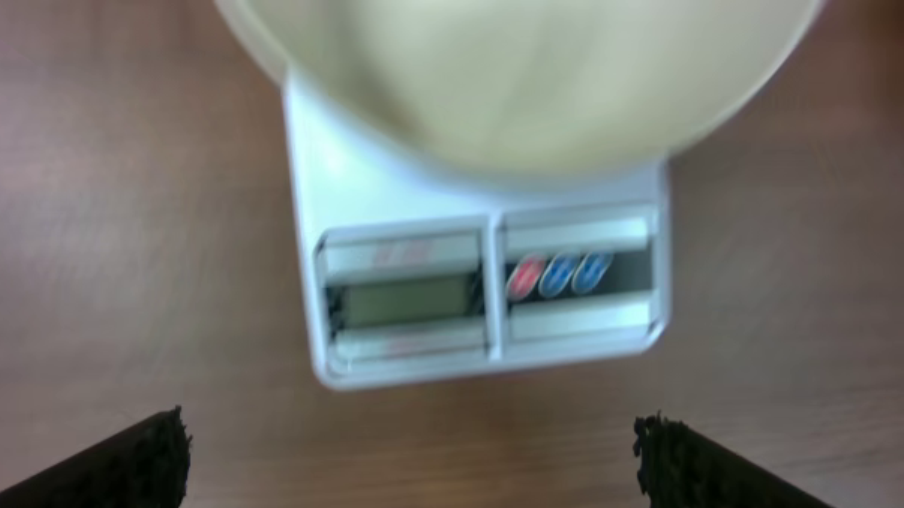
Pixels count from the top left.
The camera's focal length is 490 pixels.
> Gripper needs to go left or right to reach the scale at (475,277)?
right
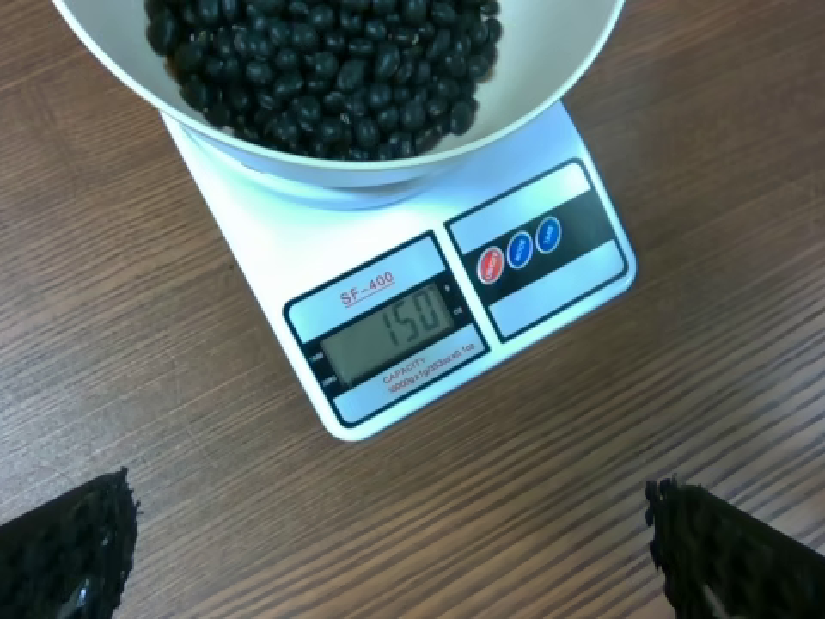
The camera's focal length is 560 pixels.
> Gripper needs to go left or right to reach the bowl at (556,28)?
right
